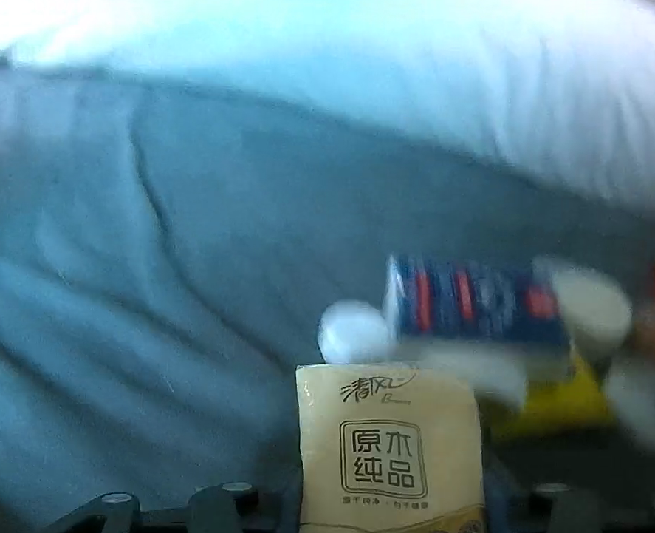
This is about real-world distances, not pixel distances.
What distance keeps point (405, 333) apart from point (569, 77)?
1.039ft

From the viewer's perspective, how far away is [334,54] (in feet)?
1.452

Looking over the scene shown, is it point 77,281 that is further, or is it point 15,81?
point 15,81

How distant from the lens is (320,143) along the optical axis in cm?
39.7

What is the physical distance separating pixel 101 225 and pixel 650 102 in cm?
41.0

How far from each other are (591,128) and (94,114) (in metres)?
0.397

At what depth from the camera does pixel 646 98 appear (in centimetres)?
38.1

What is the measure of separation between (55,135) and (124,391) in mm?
271

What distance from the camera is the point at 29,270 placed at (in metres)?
0.237

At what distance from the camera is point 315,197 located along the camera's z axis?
325 millimetres

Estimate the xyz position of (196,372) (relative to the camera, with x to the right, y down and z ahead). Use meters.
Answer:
(-0.049, 0.038, 0.197)

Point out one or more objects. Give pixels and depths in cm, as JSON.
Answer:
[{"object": "tissue pack", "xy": [389, 467], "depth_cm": 10.7}]

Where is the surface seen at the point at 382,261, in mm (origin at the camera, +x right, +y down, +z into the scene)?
(28, -3, 278)

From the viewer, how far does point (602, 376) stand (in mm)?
218

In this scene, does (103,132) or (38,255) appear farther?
(103,132)

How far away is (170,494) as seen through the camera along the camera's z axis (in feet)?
0.505

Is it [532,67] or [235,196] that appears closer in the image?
[235,196]

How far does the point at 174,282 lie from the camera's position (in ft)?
0.797
